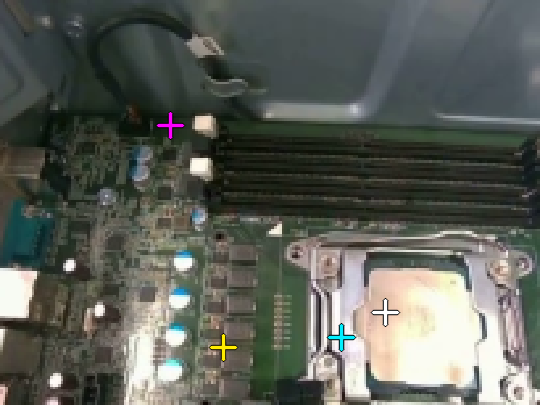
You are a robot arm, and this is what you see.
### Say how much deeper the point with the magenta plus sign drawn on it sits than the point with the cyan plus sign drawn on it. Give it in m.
approx. 0.042 m

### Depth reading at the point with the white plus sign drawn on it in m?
approx. 0.166 m

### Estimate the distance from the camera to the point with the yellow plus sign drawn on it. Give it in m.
approx. 0.164 m

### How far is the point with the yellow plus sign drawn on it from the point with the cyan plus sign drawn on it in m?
approx. 0.045 m

